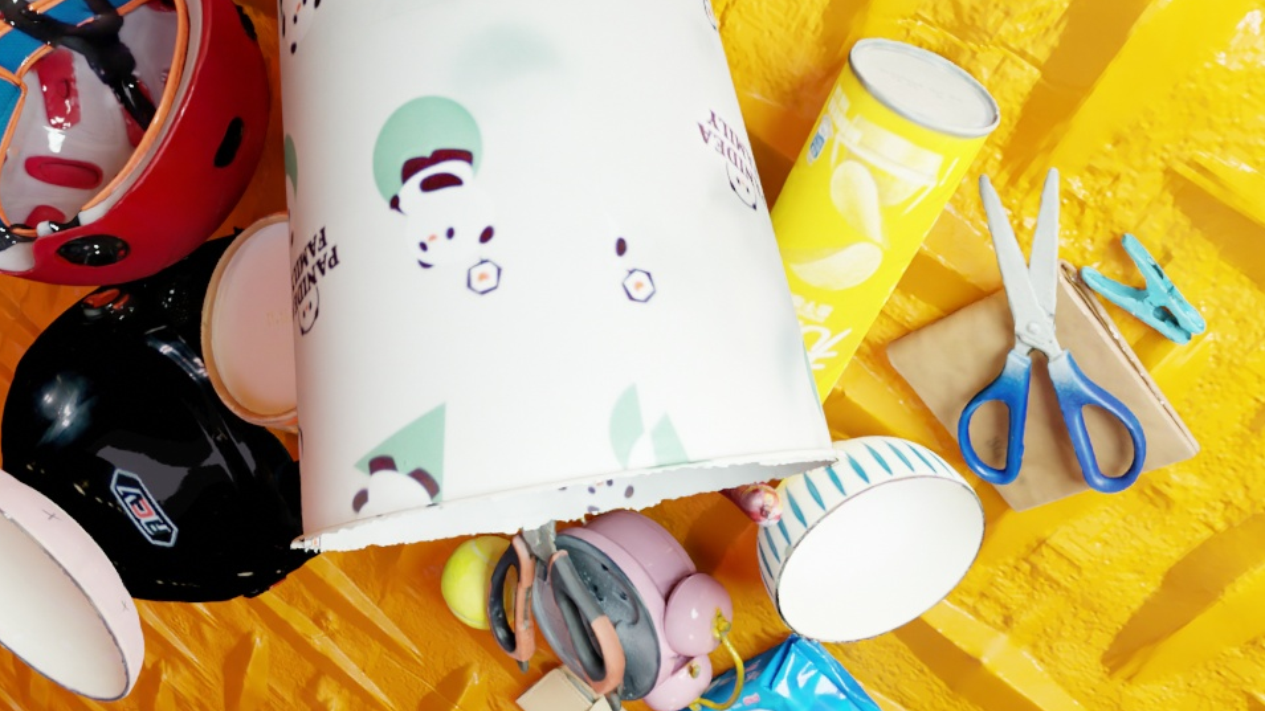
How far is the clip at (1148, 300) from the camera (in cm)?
53.1
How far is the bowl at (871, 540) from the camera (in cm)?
63.6
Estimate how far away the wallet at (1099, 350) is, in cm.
58.2
